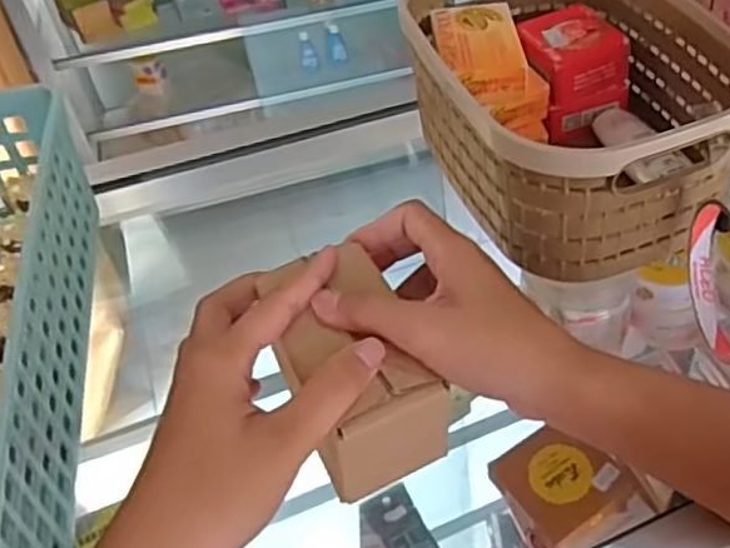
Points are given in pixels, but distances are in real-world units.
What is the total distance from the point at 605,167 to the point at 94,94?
6.677ft

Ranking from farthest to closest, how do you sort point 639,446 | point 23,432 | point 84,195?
1. point 84,195
2. point 23,432
3. point 639,446

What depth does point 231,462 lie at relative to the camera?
0.291 meters

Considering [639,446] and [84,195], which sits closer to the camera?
[639,446]

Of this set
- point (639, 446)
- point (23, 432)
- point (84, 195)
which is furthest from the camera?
point (84, 195)

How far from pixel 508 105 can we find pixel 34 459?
11.83 inches

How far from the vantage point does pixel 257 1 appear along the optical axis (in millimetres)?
1774

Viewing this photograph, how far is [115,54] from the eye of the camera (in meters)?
1.843

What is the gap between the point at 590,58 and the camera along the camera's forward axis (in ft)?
1.498

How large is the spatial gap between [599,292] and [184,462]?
14.23 inches

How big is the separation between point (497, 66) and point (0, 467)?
0.307m

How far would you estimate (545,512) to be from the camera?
0.510 metres

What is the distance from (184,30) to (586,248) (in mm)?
1593

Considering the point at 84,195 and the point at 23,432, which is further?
the point at 84,195

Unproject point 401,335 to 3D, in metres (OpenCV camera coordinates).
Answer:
(0.018, 0.025, 0.319)

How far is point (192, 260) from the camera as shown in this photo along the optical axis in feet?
5.574

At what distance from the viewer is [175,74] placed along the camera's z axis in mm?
1866

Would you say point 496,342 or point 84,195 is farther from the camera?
point 84,195

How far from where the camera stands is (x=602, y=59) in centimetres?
46.1

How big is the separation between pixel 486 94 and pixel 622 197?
120 mm

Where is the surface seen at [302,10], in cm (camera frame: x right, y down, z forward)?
(-12.9, -61.5, 181.6)

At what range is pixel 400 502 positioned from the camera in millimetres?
772

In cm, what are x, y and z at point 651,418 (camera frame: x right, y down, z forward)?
(11.5, 5.8, 29.0)
